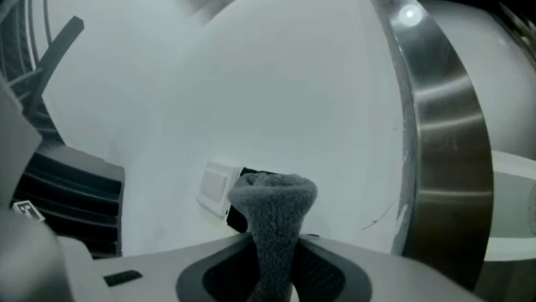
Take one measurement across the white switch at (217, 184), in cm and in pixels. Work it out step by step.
Physical span ≈ 7.6 cm
Edge pixels: (209, 210), (224, 164)
Span in pixels = √((224 − 209)² + (210 − 164)²) = 48 px
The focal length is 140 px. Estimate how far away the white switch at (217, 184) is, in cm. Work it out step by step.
Depth = focal length × physical span ÷ span in pixels = 140 × 7.6 ÷ 48 = 22.2 cm
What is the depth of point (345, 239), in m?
0.109
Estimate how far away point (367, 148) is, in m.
0.121
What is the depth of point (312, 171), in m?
0.144
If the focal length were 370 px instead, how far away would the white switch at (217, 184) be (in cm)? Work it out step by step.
Depth = focal length × physical span ÷ span in pixels = 370 × 7.6 ÷ 48 = 58.6 cm
